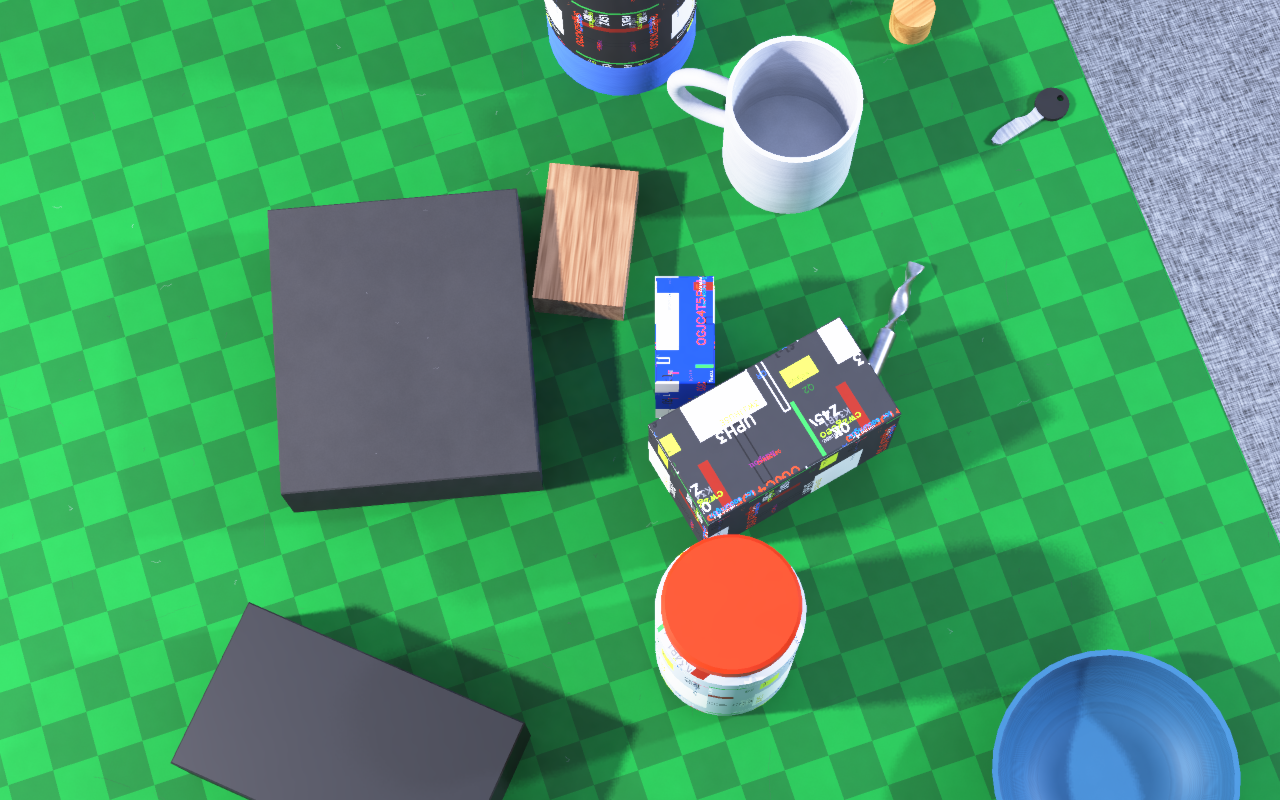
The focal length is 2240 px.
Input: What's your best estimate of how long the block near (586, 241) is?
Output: 0.09 m
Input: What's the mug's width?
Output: 0.09 m
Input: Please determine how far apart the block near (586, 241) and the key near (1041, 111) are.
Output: 0.28 m
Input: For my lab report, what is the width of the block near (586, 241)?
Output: 0.05 m
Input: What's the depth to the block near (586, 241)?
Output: 1.27 m
